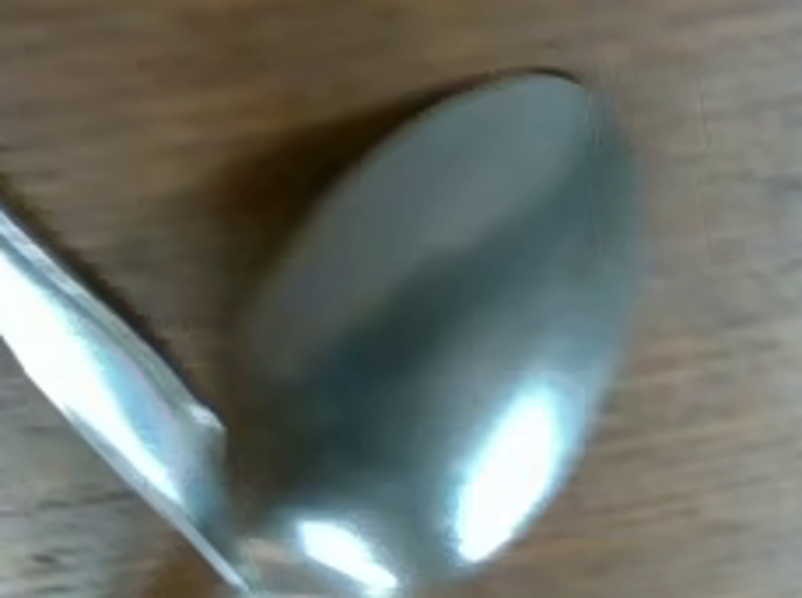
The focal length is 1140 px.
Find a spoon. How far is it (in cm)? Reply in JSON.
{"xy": [436, 323], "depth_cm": 8.6}
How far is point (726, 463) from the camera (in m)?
0.113
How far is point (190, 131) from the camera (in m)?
0.084
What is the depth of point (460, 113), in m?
0.083
